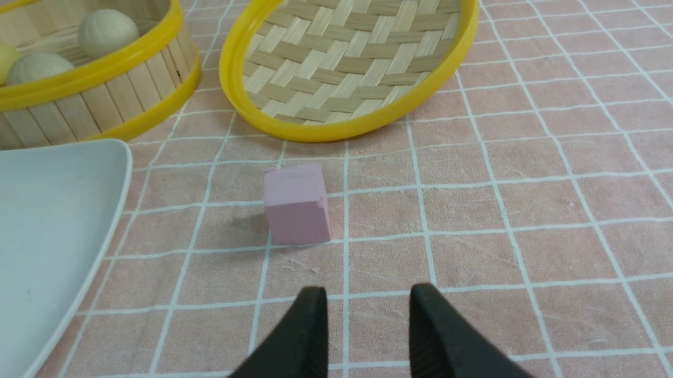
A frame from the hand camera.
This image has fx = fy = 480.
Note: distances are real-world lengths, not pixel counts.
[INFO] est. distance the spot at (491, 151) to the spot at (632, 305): 14 cm
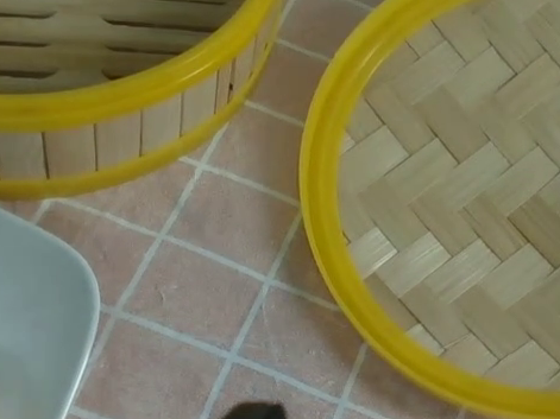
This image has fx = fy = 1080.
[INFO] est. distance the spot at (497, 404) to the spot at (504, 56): 17 cm
